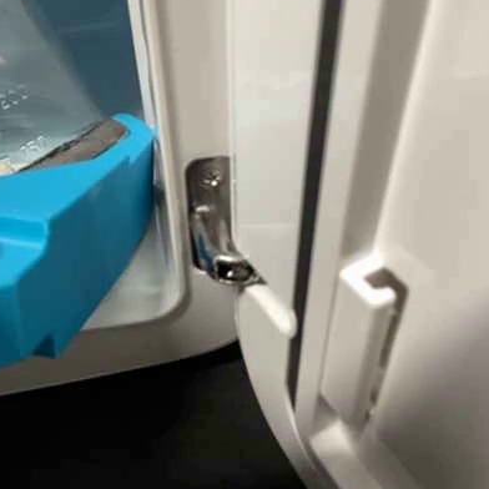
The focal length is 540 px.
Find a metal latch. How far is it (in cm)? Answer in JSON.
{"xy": [215, 251], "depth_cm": 12.1}
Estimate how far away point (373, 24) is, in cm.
6.0
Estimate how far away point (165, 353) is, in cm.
16.4
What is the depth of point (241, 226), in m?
0.115
